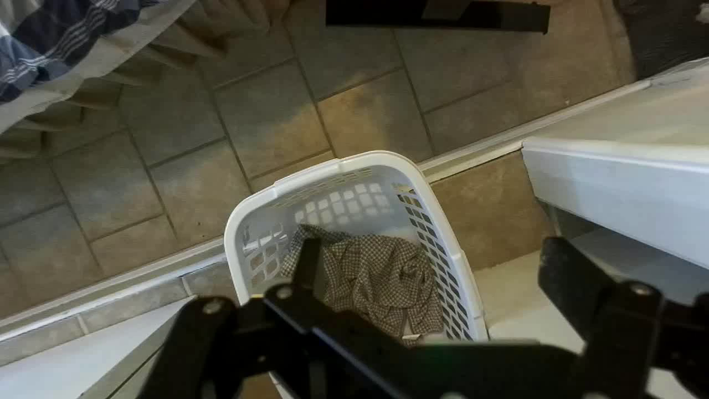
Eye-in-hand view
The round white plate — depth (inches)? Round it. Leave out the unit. no round white plate in view
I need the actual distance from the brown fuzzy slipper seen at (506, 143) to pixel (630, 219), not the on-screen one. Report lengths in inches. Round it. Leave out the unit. brown fuzzy slipper not visible
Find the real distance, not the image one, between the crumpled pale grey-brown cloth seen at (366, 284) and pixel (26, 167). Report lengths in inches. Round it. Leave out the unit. 39
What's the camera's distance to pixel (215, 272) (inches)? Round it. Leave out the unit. 40
